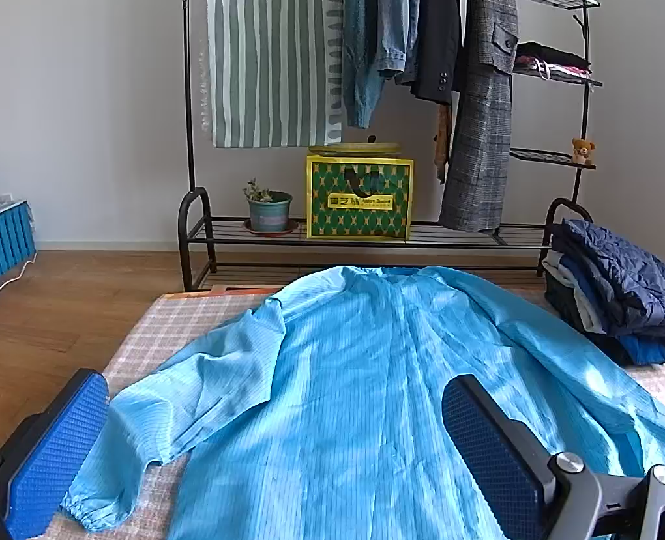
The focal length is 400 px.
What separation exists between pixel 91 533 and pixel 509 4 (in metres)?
1.43

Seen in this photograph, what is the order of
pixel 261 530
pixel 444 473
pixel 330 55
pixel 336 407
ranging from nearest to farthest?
pixel 261 530 < pixel 444 473 < pixel 336 407 < pixel 330 55

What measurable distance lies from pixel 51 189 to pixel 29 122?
390mm

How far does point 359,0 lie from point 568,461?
44.24 inches

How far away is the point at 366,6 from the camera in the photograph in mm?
915

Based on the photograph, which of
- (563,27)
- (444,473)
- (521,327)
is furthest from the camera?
(563,27)

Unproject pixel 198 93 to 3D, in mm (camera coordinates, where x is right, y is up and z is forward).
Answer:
(-442, 608, 1239)

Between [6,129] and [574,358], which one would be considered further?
[6,129]

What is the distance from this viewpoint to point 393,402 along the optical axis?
0.53m

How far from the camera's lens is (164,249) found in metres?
1.87

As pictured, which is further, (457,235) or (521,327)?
(457,235)

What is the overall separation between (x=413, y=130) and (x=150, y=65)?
115.7cm

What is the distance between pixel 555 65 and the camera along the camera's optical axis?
109.1 centimetres

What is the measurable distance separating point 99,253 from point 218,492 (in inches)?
71.46

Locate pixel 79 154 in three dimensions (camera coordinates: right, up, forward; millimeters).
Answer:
(-1211, 571, 1632)

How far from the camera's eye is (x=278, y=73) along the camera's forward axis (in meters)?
1.18

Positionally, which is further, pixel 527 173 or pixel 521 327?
pixel 527 173

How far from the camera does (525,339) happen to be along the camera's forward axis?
2.066 ft

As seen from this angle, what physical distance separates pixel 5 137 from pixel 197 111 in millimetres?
1269

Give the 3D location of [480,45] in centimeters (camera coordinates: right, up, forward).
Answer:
(42.7, 60.1, 93.3)

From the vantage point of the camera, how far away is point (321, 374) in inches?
23.19

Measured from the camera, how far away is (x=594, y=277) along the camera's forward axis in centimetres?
61.1

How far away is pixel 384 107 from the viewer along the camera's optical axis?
143.7 cm
